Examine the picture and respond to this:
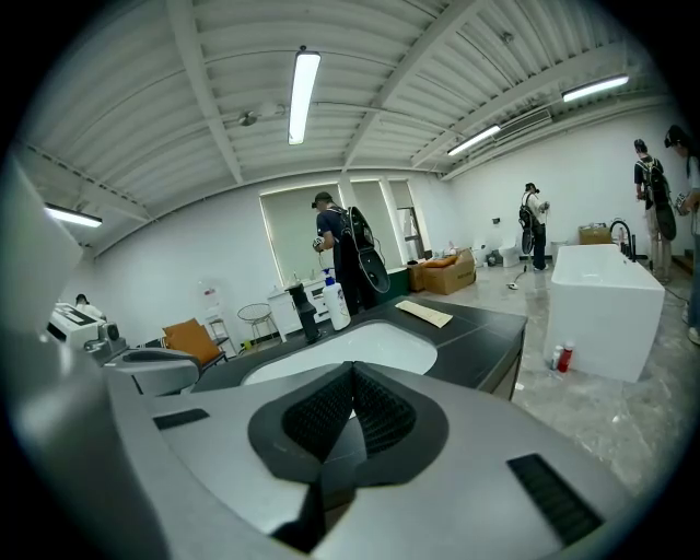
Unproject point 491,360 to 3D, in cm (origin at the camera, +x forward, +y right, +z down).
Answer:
(21.5, 23.7, 13.3)

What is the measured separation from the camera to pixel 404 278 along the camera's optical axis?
299.2cm

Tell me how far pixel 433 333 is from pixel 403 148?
4.018 meters

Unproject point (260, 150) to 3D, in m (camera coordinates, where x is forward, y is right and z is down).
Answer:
(1.952, -1.386, -2.015)

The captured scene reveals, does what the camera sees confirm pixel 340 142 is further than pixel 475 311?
Yes

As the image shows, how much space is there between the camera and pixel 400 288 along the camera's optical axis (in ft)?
9.743

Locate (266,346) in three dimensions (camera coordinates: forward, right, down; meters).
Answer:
(2.484, -1.418, 1.071)

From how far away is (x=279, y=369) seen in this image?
382mm

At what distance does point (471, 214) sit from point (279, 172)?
4703mm

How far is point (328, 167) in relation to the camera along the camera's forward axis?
2.799m

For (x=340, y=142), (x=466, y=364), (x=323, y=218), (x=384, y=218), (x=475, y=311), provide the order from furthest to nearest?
(x=384, y=218)
(x=340, y=142)
(x=323, y=218)
(x=475, y=311)
(x=466, y=364)

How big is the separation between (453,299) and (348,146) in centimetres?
319.6

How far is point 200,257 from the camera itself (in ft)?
7.311

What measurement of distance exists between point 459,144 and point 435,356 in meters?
4.014

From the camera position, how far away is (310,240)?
3.040m

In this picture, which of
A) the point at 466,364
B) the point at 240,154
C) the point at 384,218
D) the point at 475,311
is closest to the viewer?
the point at 466,364

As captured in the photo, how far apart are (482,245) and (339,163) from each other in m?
3.844

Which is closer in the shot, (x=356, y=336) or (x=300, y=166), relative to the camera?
(x=356, y=336)

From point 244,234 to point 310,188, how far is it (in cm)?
154.7

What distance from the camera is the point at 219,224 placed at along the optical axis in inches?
92.54

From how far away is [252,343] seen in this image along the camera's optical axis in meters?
2.592

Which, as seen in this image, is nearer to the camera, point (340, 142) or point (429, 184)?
point (340, 142)

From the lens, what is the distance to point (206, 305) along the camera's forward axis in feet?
7.138
